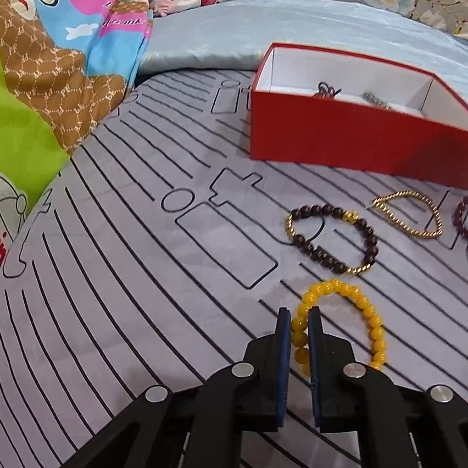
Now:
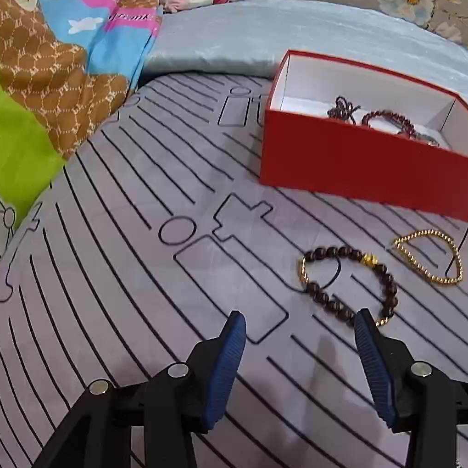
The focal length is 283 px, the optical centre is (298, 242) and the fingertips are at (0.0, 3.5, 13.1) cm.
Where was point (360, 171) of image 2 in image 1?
[339, 142]
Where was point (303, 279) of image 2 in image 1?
[290, 233]
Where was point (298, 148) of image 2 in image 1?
[281, 124]
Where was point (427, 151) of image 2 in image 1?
[401, 119]
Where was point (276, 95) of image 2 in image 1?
[262, 81]
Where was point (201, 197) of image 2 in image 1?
[198, 172]
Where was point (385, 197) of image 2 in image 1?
[365, 165]
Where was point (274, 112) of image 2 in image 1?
[260, 93]
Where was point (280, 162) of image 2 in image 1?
[267, 136]
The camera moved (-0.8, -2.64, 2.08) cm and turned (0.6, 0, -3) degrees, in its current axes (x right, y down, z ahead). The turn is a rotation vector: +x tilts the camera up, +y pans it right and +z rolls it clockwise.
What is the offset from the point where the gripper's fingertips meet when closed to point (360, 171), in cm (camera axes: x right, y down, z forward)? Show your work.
Match in image 1: (339, 142)
Lens distortion: too large to triangulate
Depth by eye ≈ 19.8 cm
Right of the camera ≈ 4.5 cm
Down from the camera ≈ -5.1 cm
From the fingertips = (right, down, depth) − fingertips = (4.5, -5.1, 19.8) − (0.0, 3.5, 13.1) = (4.5, -8.6, 6.7) cm
If I closed now, would that point be between the fingertips? no
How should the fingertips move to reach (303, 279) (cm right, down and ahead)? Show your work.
Match in image 1: (290, 233)
Lens distortion: small
With the camera's turn undone = (290, 233) rotated by (-0.6, 0, 3) degrees = (290, 236)
Disparity in y = 236 − 279 = -43 px
Pixels from centre = 236 − 242 = -6 px
Depth = (focal length × move down − pixels from centre × move ahead) ÷ disparity = (283 × (-2.64) − (-6) × 2.08) ÷ (-43) = (-747.12 − (-12.48)) ÷ (-43) = -734.64 ÷ (-43) = 17.1 cm
Right of the camera = (x − centre x) × depth ÷ focal length = (303 − 298) × 17.1 ÷ 283 = 0.3 cm
Down from the camera = (y − centre y) × depth ÷ focal length = (279 − 242) × 17.1 ÷ 283 = 2.2 cm
From the fingertips = (right, down, depth) − fingertips = (0.3, 2.2, 17.1) − (0.0, 3.5, 13.1) = (0.3, -1.3, 4.0) cm
If I closed now, would that point be between the fingertips? no
